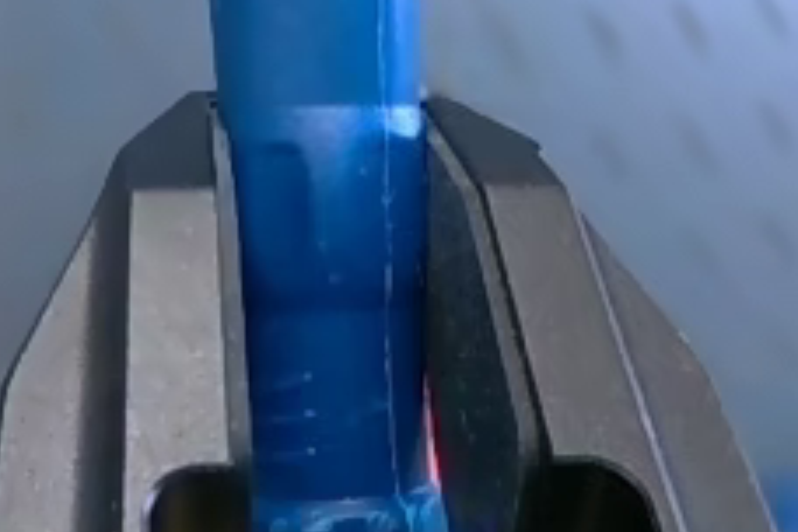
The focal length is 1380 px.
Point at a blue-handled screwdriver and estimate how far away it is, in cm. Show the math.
Position in the image: (316, 68)
Opposite edges: (217, 100), (420, 95)
Size in pixels = √((420 − 217)² + (100 − 95)²) = 203 px
Physical size ≈ 1.8 cm
Distance from the camera = focal length × physical size / size in pixels = 1380 × 1.8 / 203 = 12.2 cm
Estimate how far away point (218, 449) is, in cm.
8.4
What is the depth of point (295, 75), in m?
0.12
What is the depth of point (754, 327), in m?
0.31
